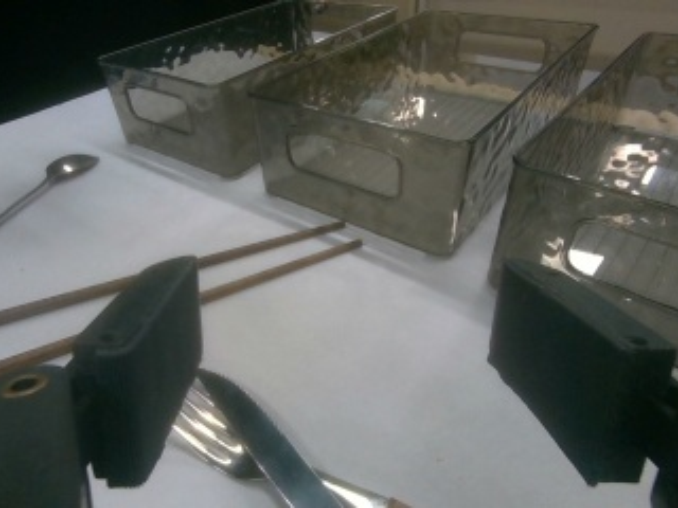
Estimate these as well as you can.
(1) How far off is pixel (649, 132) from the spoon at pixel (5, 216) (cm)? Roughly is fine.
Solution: 52cm
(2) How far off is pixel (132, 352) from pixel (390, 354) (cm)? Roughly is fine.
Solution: 18cm
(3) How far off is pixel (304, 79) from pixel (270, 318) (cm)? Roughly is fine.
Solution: 20cm
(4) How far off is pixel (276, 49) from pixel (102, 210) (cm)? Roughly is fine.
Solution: 33cm
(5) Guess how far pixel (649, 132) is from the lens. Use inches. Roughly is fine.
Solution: 16in
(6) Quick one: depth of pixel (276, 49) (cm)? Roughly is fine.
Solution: 56cm
